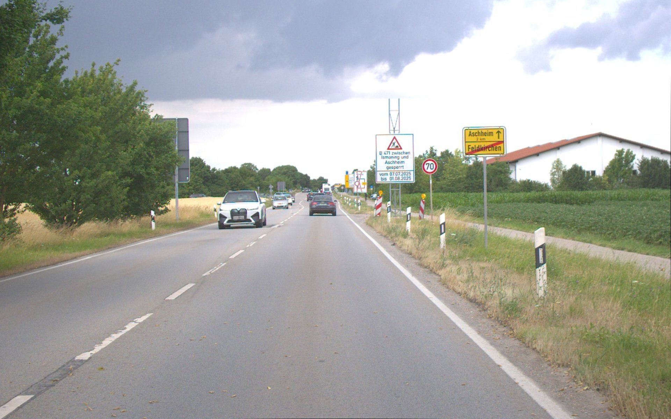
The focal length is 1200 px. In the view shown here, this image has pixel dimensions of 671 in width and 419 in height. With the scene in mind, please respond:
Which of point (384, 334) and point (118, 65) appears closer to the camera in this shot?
point (384, 334)

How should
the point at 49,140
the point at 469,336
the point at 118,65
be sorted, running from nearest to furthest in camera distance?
the point at 469,336 → the point at 49,140 → the point at 118,65

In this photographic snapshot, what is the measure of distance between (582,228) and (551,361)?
36373 mm

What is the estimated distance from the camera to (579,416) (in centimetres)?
820

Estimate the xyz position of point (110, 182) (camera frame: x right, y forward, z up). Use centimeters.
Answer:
(-807, 4335, 83)

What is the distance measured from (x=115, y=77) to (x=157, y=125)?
8.93 metres

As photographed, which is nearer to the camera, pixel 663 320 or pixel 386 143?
pixel 663 320

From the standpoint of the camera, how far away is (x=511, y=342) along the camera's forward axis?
487 inches

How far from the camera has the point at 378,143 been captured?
61.4m

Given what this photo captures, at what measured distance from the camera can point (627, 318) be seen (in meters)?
13.7

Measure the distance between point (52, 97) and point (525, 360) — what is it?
1050 inches

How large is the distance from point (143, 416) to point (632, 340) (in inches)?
188

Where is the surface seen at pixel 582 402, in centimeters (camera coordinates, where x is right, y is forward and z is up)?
(182, 873, -143)

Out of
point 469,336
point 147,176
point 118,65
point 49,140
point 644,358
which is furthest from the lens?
point 147,176

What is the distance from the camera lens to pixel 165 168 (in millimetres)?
53218

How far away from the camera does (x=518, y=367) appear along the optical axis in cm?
1056

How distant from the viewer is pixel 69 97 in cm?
3568

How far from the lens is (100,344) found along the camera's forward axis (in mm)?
11935

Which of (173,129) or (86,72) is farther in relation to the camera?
(173,129)

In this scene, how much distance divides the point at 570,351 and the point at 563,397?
5.41 feet

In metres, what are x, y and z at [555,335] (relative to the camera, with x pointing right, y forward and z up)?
(2.23, 12.01, -1.29)

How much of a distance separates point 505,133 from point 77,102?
1496 cm

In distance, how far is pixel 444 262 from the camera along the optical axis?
24.4 m
